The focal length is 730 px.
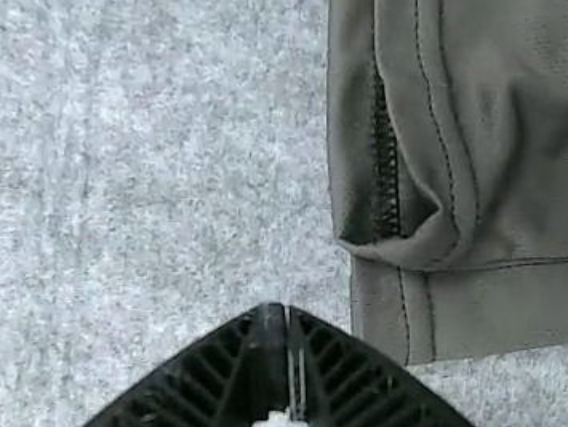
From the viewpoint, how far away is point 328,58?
186 mm

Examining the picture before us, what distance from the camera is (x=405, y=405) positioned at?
0.331 ft

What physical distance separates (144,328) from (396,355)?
0.070 metres

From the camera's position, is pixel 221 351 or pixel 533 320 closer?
pixel 221 351

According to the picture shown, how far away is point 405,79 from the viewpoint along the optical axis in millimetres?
181

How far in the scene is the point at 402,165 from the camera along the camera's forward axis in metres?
0.186

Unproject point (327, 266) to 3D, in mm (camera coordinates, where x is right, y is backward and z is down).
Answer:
(12, -198, 14)

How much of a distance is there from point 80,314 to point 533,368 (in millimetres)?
127

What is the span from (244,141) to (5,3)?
71 mm

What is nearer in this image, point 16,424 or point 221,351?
point 221,351

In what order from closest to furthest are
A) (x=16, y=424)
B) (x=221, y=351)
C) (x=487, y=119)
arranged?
(x=221, y=351), (x=487, y=119), (x=16, y=424)

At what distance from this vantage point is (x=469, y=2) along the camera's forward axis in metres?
0.181

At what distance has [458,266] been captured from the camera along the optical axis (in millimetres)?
192

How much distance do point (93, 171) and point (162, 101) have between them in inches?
1.06

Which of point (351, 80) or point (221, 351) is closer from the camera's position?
point (221, 351)

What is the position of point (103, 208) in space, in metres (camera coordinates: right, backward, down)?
(-0.049, -0.200, -0.001)

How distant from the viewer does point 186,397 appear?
107mm

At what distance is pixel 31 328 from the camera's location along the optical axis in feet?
0.684

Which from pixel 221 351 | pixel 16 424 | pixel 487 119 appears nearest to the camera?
pixel 221 351

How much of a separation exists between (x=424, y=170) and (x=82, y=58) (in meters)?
0.094

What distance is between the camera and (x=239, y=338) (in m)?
0.122

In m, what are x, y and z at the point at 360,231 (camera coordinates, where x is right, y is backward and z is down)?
(0.020, -0.191, 0.005)
